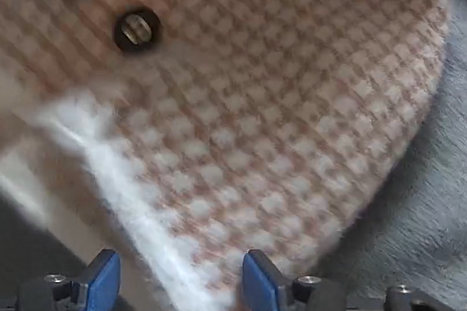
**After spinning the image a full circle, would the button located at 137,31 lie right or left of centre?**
left

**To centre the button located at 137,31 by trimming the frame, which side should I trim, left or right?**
right

